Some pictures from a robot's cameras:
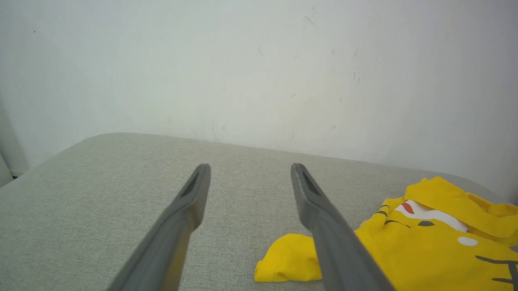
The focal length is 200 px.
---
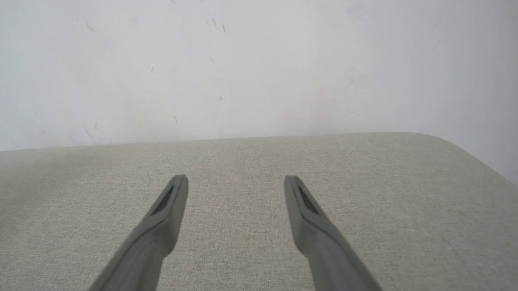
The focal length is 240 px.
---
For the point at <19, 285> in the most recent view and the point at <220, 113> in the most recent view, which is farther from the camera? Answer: The farther one is the point at <220, 113> in the most recent view.
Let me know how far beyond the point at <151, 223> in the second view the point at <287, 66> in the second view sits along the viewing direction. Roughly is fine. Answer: It's 46 cm farther away.
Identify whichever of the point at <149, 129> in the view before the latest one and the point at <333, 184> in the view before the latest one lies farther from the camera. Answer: It would be the point at <149, 129> in the view before the latest one.
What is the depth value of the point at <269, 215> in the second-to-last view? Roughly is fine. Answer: That's 28 cm.
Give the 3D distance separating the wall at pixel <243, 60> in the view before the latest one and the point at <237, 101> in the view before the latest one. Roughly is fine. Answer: Around 12 cm.
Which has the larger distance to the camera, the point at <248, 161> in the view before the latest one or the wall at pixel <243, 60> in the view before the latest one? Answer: The wall at pixel <243, 60> in the view before the latest one is the farther one.
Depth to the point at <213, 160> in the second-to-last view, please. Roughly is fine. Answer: It's about 40 cm away.
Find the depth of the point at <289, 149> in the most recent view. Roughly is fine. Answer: Maybe 41 cm.
